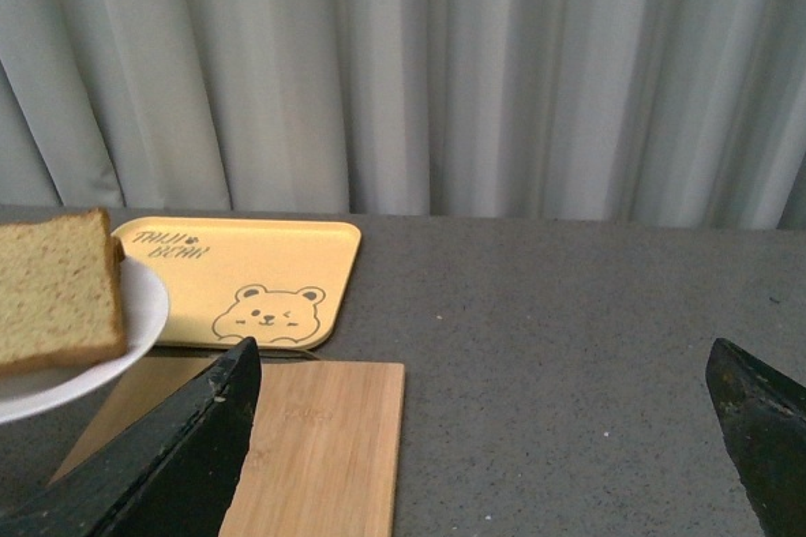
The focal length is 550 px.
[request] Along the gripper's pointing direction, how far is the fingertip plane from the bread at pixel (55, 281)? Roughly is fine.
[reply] Close to 23 cm.
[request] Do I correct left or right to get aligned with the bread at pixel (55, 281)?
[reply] Should be left.
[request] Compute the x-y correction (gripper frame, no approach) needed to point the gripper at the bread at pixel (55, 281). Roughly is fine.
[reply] You'd move 26 cm to the left and 15 cm down.
